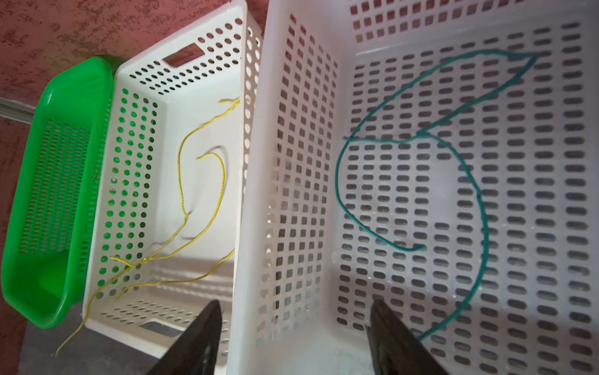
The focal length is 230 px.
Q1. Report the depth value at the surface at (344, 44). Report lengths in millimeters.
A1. ~237 mm.

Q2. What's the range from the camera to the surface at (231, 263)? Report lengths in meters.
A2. ~0.291 m.

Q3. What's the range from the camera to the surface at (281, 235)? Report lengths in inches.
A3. ~7.2 in.

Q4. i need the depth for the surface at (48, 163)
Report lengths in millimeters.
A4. ~431 mm.

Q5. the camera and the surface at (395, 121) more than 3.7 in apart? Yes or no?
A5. Yes.

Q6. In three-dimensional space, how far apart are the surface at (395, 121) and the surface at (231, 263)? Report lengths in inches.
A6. ~9.7 in.

